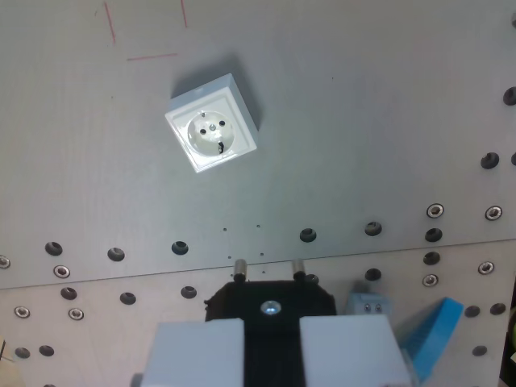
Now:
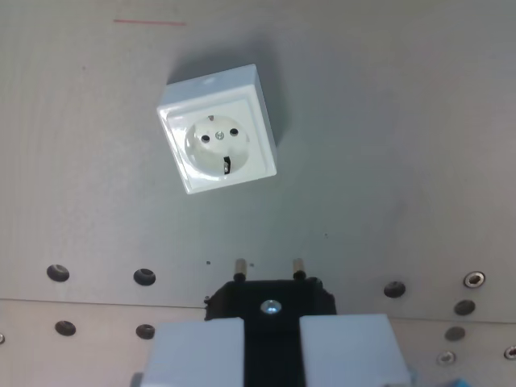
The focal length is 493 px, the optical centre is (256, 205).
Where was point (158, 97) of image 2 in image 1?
[165, 108]
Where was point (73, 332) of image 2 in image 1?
[134, 301]
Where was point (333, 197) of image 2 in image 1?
[308, 162]
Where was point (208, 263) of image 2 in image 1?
[224, 229]
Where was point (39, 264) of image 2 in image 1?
[100, 249]
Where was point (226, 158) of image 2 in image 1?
[220, 143]
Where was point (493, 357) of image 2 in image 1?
[469, 274]
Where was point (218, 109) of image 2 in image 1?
[206, 107]
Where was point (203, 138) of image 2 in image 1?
[201, 131]
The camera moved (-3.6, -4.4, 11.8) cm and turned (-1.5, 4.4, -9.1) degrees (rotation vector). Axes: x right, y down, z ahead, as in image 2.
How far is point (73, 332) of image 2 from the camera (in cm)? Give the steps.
Same point in image 1: (134, 301)
Lens distortion: small
Corrected for the turn = (134, 301) rotated by (1.5, -4.4, 9.1) degrees = (81, 266)
Parallax in y = 266 - 332 = -66 px
Pixels from centre = 266 - 205 = 61 px
Depth = (focal length * move down - pixels from centre * move ahead) / parallax = (493 * (-4.4) - 61 * 11.8) / (-66) = (-2169.2 - 719.8) / (-66) = -2889 / (-66) = 43.8 cm
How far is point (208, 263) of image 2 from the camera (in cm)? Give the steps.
Same point in image 1: (224, 229)
Lens distortion: small
Corrected for the turn = (224, 229) rotated by (1.5, -4.4, 9.1) degrees = (184, 208)
Parallax in y = 208 - 263 = -55 px
Pixels from centre = 208 - 205 = 3 px
Depth = (focal length * move down - pixels from centre * move ahead) / parallax = (493 * (-4.4) - 3 * 11.8) / (-55) = (-2169.2 - 35.4) / (-55) = -2204.6 / (-55) = 40.1 cm
